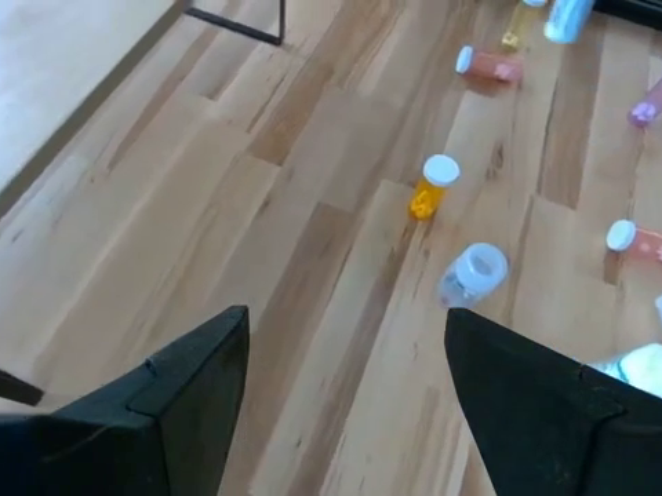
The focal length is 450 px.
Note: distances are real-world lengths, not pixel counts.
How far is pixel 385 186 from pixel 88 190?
261 millimetres

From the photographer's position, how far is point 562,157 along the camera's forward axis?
0.45 m

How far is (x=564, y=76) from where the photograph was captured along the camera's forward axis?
499 millimetres

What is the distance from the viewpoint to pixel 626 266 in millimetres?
395

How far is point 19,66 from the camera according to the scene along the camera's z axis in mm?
241

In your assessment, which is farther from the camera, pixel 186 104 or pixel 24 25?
pixel 186 104

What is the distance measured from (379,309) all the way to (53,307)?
0.823ft

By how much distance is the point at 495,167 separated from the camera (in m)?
0.43

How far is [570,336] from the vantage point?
14.18 inches

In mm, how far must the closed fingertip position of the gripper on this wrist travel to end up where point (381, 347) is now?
241

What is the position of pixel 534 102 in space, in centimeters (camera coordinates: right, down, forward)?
(21.4, -15.3, 47.6)

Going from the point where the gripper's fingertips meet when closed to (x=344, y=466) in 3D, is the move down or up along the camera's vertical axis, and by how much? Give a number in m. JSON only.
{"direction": "down", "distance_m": 0.129}

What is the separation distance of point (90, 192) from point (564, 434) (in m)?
0.40

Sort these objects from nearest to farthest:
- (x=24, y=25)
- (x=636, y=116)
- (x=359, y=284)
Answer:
(x=24, y=25), (x=359, y=284), (x=636, y=116)

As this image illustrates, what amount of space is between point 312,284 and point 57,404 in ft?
0.66

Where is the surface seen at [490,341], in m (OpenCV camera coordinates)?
(0.031, 0.018, 0.087)

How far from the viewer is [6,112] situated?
0.23m

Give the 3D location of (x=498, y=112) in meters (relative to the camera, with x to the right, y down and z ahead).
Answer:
(0.172, -0.140, 0.465)

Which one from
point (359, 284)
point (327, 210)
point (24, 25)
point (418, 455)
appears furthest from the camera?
point (327, 210)

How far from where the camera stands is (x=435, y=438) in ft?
1.03

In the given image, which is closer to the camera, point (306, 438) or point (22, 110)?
point (22, 110)

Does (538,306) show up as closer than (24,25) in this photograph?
No

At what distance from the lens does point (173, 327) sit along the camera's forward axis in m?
0.33

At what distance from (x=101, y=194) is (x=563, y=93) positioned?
47.7cm

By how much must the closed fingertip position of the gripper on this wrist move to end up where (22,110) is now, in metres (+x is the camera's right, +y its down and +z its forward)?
(-0.169, -0.092, 0.119)

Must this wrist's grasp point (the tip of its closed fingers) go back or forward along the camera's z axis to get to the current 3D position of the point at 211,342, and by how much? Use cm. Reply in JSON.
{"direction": "back", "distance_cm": 2.8}

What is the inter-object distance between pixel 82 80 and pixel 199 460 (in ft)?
0.80
